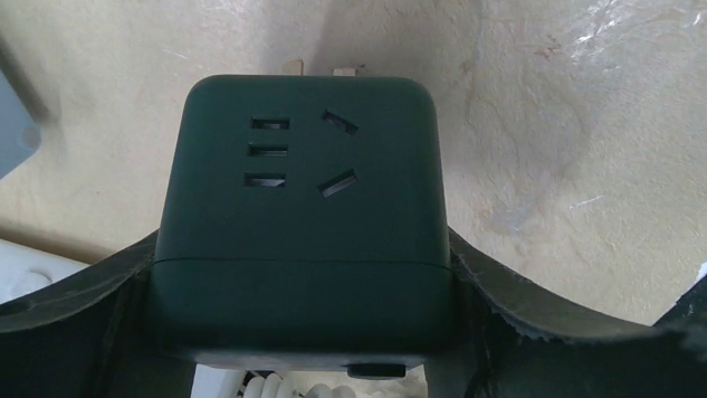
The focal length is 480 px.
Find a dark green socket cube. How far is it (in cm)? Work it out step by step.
Location: (302, 269)
Endpoints: (162, 220), (446, 228)
Apparent size = sqrt((446 - 162)**2 + (228 - 220)**2) = 284 px
Actual size ~ 5.2 cm
Depth = focal length * actual size / apparent size = 480 * 5.2 / 284 = 8.8 cm
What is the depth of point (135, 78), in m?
0.17
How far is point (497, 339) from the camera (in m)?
0.07
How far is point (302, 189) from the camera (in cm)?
8.9
